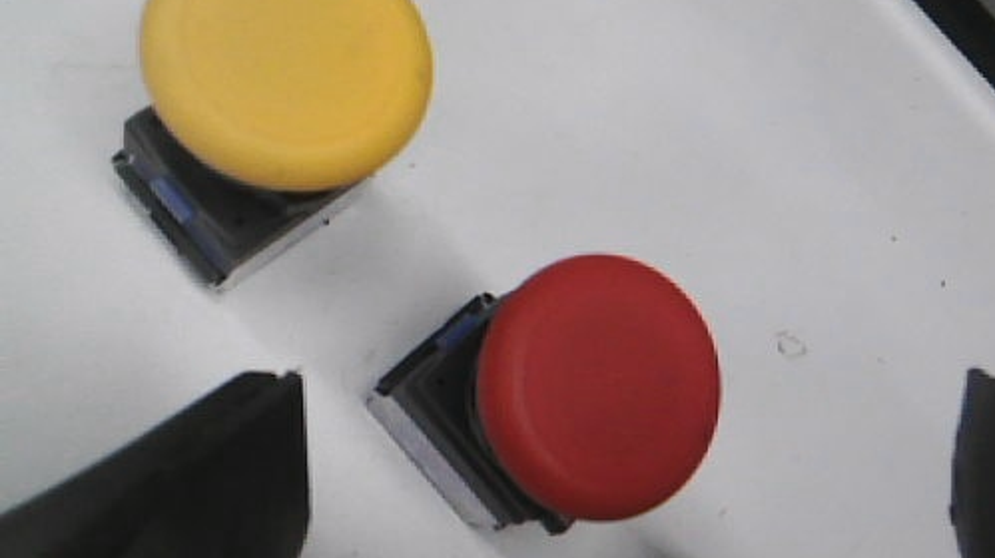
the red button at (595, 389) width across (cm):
4
